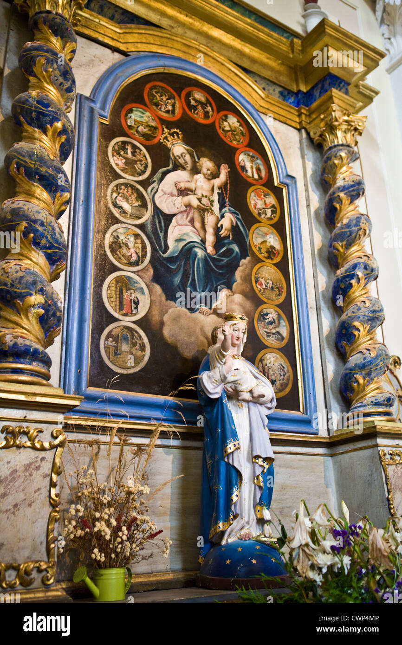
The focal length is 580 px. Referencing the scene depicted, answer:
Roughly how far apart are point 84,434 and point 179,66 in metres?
3.80

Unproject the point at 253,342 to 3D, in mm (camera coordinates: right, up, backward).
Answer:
(470, -176, -5207)

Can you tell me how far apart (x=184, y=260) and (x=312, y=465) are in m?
2.11

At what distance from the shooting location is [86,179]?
472cm

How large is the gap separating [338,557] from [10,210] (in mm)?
2983

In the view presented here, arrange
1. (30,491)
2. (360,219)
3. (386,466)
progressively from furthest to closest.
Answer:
(360,219)
(386,466)
(30,491)

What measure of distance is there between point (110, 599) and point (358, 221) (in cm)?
425

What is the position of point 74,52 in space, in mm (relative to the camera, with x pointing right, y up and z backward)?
(-1034, 2211, -4773)

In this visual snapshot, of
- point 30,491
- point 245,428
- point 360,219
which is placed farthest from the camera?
point 360,219

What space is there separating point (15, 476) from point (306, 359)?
314 cm

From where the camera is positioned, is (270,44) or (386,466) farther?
(270,44)

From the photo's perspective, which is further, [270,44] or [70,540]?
[270,44]

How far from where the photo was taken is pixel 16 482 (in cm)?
309

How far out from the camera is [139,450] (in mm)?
3869

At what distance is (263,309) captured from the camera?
5.42 metres

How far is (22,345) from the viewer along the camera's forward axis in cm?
345

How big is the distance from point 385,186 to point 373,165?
299 millimetres

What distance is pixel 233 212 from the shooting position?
18.4 ft

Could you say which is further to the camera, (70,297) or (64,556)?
(70,297)

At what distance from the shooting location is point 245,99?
245 inches

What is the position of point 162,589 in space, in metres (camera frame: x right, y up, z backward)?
(-0.26, -1.77, -3.86)

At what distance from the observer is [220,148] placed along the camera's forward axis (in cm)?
582

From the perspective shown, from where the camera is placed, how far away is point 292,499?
4.84 metres
